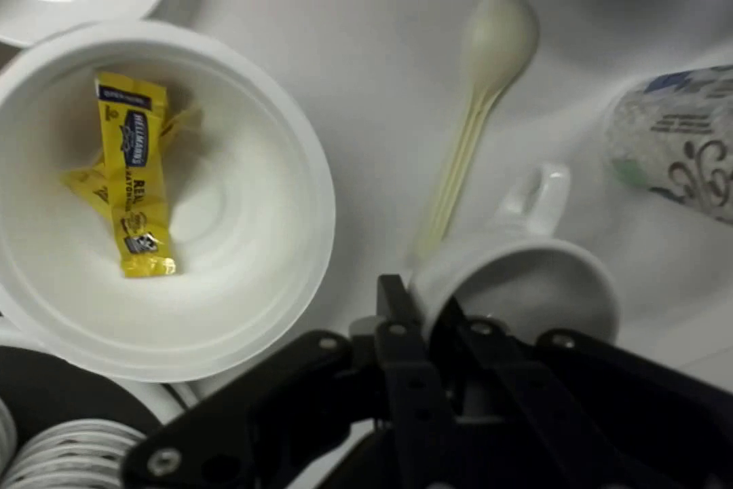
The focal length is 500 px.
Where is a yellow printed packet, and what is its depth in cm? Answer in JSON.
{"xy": [132, 99], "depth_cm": 20.9}
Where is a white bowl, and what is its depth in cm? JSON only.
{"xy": [161, 328], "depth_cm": 25.3}
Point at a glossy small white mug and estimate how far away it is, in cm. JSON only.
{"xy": [524, 279], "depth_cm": 16.6}
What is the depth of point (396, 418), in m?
0.088
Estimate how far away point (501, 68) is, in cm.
26.2
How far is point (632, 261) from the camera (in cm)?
31.8
